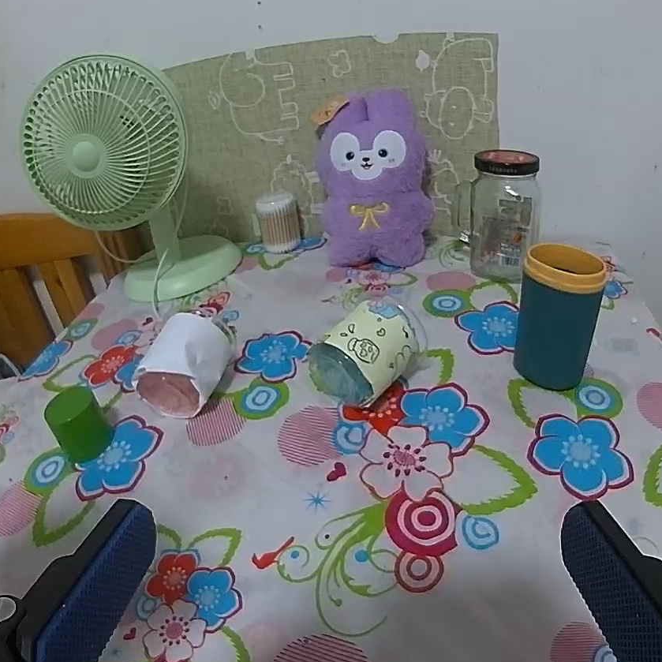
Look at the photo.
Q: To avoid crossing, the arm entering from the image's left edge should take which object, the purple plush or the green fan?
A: the green fan
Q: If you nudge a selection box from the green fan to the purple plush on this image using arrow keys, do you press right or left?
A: right
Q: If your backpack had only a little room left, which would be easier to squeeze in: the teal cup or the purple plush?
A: the teal cup
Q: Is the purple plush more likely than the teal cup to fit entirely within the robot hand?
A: no
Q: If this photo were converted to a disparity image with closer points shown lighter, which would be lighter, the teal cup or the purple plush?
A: the teal cup
